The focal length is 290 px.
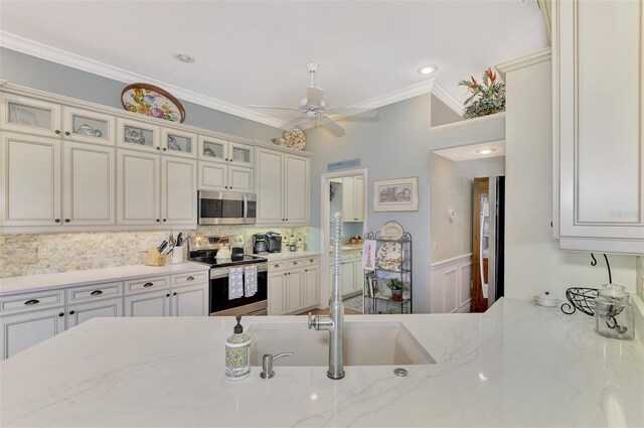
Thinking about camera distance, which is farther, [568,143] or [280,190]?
[280,190]

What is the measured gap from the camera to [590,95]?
1179 millimetres

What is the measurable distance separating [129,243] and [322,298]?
2.64 meters

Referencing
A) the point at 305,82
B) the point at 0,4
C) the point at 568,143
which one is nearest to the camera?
the point at 568,143

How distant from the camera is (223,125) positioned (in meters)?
3.94

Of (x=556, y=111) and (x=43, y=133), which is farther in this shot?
(x=43, y=133)

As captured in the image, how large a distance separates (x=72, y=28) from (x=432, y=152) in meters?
3.52

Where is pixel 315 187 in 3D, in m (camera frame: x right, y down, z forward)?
(-0.10, -0.41, 4.57)

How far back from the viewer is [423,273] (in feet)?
11.2

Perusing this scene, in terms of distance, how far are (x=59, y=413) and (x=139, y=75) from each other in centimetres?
334

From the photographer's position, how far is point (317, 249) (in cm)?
457

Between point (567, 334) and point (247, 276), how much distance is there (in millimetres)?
2954

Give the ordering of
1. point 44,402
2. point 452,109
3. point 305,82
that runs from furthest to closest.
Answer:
point 452,109 → point 305,82 → point 44,402

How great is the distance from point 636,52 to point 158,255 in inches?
144

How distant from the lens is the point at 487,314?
154cm

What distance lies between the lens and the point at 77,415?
2.39ft

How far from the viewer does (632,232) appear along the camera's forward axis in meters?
1.08

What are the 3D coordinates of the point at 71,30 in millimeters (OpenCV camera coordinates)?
(-2044, -1497, 2383)

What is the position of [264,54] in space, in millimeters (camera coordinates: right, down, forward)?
(-542, -1489, 2730)

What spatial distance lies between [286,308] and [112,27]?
3.43 metres

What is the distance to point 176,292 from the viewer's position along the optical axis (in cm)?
294

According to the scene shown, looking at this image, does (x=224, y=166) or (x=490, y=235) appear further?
(x=224, y=166)

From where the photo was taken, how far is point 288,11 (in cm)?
216
